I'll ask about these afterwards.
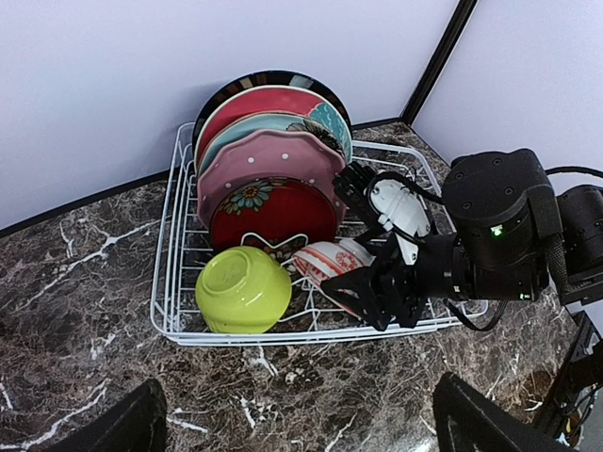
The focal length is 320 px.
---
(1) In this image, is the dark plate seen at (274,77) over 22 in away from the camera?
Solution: No
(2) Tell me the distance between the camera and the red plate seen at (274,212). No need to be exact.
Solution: 15 in
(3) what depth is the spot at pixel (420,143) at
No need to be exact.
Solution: 30 in
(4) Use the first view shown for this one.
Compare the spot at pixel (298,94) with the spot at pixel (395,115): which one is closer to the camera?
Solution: The spot at pixel (298,94)
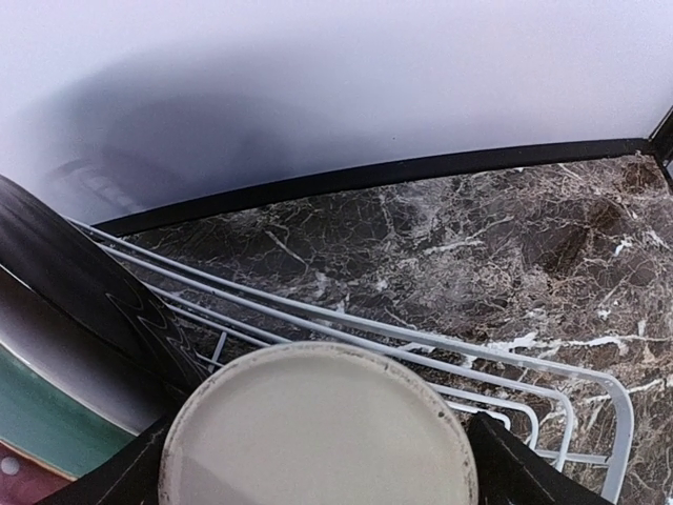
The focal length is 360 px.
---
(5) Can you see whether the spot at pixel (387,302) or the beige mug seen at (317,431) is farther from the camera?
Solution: The spot at pixel (387,302)
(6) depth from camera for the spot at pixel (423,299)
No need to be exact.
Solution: 10 in
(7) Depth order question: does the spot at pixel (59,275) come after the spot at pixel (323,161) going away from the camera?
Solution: No
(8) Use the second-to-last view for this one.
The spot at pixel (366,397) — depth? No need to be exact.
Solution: 15 in
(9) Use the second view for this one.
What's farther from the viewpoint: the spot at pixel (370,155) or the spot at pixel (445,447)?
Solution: The spot at pixel (370,155)
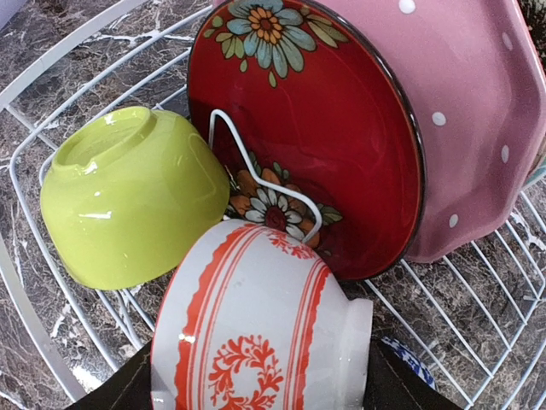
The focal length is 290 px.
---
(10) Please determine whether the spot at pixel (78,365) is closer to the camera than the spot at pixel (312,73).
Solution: No
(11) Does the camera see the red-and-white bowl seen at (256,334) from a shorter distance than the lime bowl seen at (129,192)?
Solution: Yes
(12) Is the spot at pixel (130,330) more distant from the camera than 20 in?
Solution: No
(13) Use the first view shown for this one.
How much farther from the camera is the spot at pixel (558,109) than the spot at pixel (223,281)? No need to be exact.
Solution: 7 in
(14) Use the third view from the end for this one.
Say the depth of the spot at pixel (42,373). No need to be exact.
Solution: 11 in
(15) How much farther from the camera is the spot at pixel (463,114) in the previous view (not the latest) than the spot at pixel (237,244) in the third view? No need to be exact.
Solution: 7 in
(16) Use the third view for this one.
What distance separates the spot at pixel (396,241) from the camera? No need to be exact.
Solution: 4 in
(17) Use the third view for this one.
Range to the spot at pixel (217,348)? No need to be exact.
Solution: 3 in
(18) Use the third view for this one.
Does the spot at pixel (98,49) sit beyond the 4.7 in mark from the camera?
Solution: Yes
